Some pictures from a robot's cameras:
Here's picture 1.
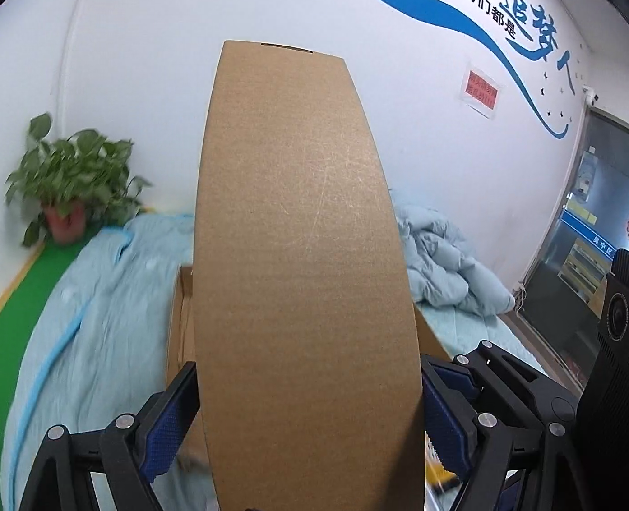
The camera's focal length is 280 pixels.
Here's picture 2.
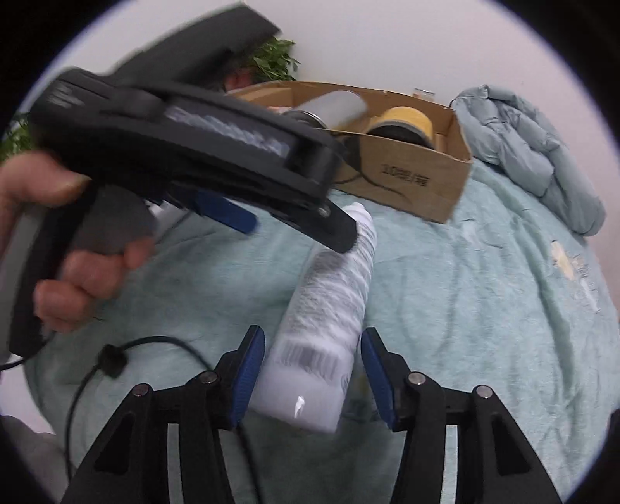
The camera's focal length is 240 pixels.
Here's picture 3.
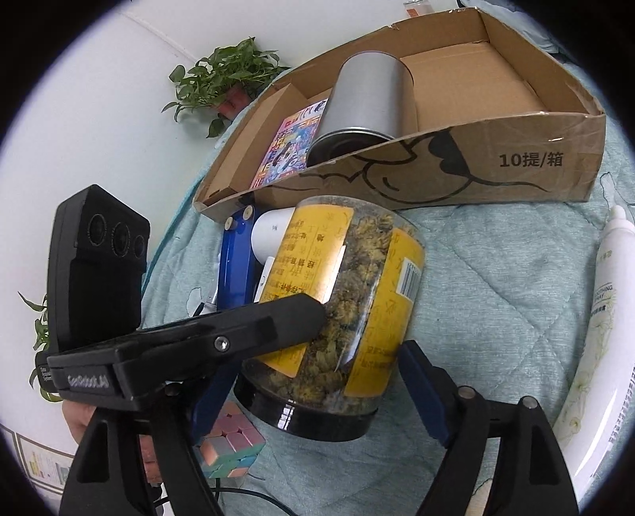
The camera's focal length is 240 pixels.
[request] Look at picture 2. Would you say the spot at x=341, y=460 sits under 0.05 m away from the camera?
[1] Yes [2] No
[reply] [2] No
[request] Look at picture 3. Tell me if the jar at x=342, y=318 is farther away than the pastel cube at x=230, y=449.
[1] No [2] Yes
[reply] [1] No
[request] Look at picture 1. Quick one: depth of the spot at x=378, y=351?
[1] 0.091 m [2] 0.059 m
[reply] [1] 0.091 m
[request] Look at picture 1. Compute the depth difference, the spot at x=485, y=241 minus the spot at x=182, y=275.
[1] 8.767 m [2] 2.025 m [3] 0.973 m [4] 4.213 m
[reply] [3] 0.973 m
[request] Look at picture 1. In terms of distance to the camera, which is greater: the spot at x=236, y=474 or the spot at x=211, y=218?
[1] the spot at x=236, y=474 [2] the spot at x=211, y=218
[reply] [2] the spot at x=211, y=218
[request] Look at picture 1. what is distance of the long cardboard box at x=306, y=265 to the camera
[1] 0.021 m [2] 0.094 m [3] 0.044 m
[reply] [2] 0.094 m
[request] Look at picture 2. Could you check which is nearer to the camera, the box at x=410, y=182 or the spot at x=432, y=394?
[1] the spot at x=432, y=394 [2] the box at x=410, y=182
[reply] [1] the spot at x=432, y=394
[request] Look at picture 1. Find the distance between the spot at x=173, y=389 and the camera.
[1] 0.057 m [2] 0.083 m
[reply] [2] 0.083 m
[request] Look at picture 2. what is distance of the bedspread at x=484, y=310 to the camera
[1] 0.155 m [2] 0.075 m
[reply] [1] 0.155 m
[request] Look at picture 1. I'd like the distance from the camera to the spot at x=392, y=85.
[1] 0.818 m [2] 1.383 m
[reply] [1] 0.818 m
